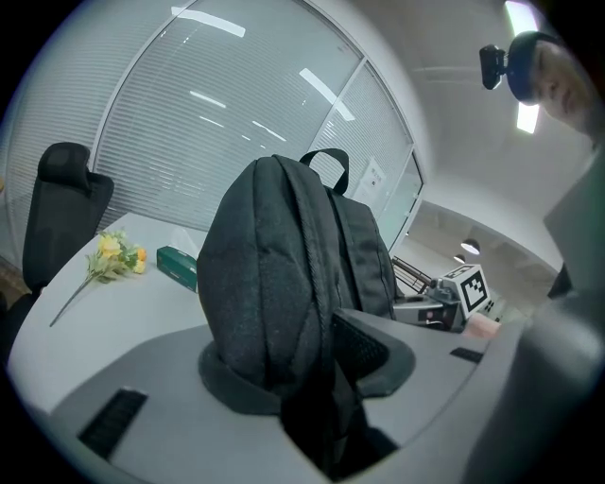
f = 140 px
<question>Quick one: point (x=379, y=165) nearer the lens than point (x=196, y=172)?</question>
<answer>No</answer>
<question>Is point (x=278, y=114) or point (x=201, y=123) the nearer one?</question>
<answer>point (x=201, y=123)</answer>
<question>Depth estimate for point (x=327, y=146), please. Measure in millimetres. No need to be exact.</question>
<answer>814</answer>
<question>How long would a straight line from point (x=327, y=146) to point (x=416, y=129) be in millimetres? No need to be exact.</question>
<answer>1433</answer>
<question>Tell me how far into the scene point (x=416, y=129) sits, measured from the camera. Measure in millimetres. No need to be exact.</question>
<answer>1163</answer>
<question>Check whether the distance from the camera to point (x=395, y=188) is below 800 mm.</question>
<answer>No</answer>
